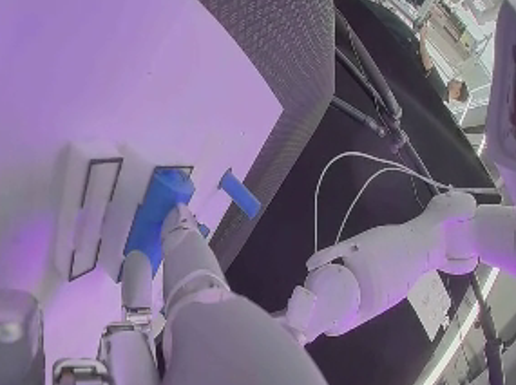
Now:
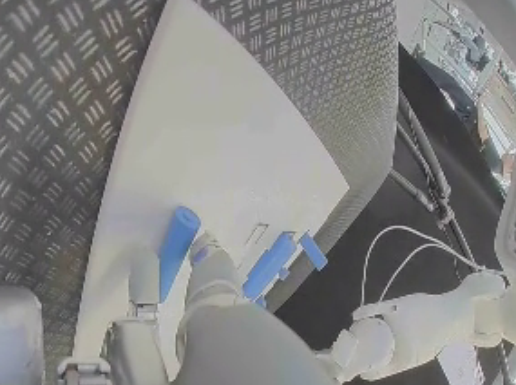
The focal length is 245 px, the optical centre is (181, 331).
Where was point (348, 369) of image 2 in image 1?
[309, 329]
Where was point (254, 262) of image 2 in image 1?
[126, 225]
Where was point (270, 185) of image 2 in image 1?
[108, 83]
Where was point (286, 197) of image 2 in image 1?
[165, 108]
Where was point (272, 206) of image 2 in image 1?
[135, 126]
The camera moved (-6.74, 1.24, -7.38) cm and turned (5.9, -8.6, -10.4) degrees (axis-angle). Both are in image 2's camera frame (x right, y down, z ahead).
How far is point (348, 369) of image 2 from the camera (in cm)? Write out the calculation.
Same point in image 1: (309, 329)
Lens distortion: too large to triangulate
Depth ≈ 38.2 cm
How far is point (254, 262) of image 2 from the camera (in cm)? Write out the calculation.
Same point in image 1: (126, 225)
Lens distortion: too large to triangulate
Depth ≈ 20.9 cm
